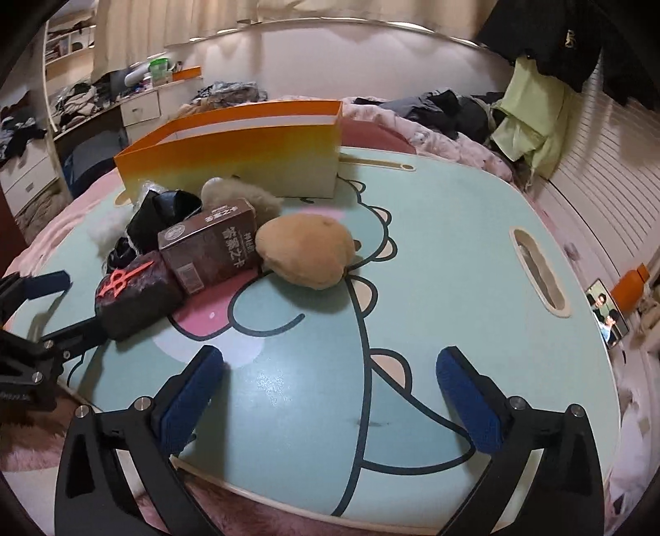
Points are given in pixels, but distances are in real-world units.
**What's the straight distance from pixel (470, 427) over to pixel (434, 270)? Reply in plain English.**
Measured in 3D, the distance from pixel (470, 427) to pixel (434, 270) is 4.0 in.

**Is pixel (368, 494) at a shallower depth than pixel (374, 244)?**
yes

**please estimate depth for pixel (315, 116)
Reply in plain English.**
The image puts pixel (315, 116) at a depth of 9.7 in.

**What is the Euclidean distance between pixel (374, 244) and pixel (368, 494)? Reply in plain English.**
Straight-line distance, pixel (374, 244) to pixel (368, 494): 5.7 in.

**What is the distance between pixel (422, 248) and pixel (193, 442), measured point to point? Reply in plain English.**
The distance from pixel (422, 248) to pixel (193, 442) is 6.9 in.

**From where this photo was taken, how far away is pixel (193, 442)? Reply in plain English.**
The estimated depth of pixel (193, 442) from the camera is 3.2 in.

**What's the distance from my viewpoint to pixel (434, 270)? Reply in plain English.**
Pixel (434, 270) has a depth from the camera of 5.9 in.

**Please tell me whether pixel (422, 248) or pixel (470, 427) is farther from the camera. Reply in plain English.**
When pixel (422, 248) and pixel (470, 427) are compared by camera distance, the farther is pixel (422, 248).

